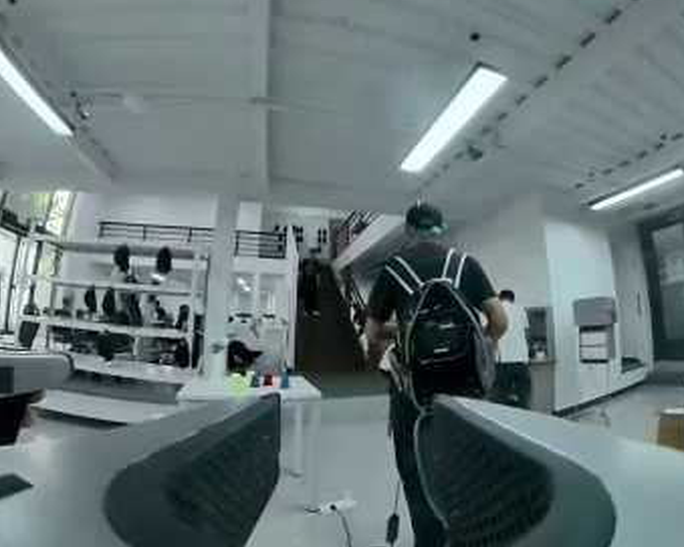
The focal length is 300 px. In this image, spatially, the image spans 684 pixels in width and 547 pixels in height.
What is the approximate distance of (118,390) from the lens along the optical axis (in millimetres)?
3026

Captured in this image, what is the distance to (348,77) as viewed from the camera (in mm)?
1898

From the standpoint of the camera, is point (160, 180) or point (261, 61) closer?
point (261, 61)

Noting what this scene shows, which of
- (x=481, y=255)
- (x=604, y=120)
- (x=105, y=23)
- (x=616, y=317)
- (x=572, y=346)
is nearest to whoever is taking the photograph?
(x=105, y=23)

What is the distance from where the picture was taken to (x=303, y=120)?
238.8 centimetres

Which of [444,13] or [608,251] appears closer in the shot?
[444,13]

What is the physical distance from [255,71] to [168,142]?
152.5 cm

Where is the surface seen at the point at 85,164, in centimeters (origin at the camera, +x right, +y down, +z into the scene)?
(-299.4, -121.0, 281.9)

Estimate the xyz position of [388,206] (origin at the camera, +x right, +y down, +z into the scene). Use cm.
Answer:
(59.2, -85.0, 378.8)

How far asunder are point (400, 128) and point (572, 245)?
2.660 m

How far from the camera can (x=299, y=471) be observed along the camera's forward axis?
2.042 metres

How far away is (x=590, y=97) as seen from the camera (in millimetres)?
1768

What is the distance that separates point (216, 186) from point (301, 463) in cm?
294.3

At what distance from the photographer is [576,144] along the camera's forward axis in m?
2.399

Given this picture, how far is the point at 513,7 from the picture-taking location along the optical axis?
1.202m

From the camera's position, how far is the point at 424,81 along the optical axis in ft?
6.208

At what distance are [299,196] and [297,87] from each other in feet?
5.322

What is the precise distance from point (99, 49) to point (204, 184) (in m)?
1.914

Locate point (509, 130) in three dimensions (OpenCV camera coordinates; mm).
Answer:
(1397, -1184, 2171)

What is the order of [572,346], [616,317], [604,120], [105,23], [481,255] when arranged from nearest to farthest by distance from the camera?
[105,23]
[604,120]
[616,317]
[572,346]
[481,255]

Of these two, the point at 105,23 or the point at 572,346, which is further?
the point at 572,346

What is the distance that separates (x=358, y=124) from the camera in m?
2.430

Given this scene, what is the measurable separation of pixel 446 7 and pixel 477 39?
31.4 centimetres
